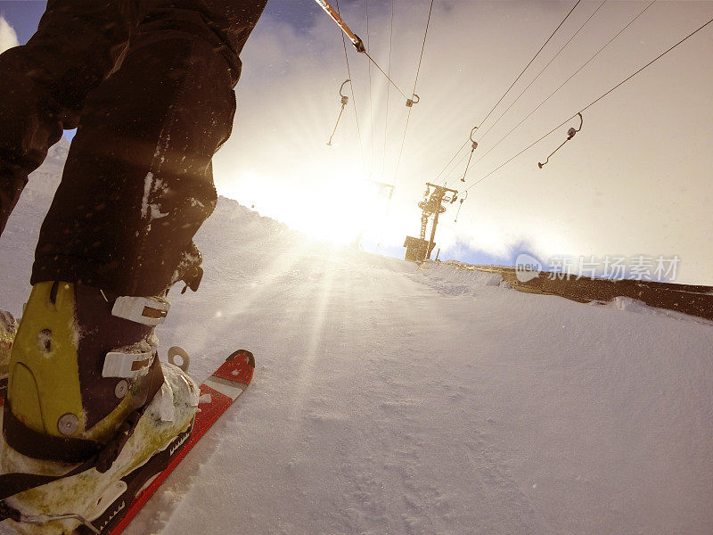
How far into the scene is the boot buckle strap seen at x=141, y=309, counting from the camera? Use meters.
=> Maybe 0.481 m.
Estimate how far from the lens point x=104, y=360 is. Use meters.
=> Roughly 0.477 m.
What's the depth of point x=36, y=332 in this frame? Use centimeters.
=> I'd estimate 47.1 cm.
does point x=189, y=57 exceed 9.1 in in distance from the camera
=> Yes.
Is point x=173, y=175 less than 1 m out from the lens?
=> Yes.
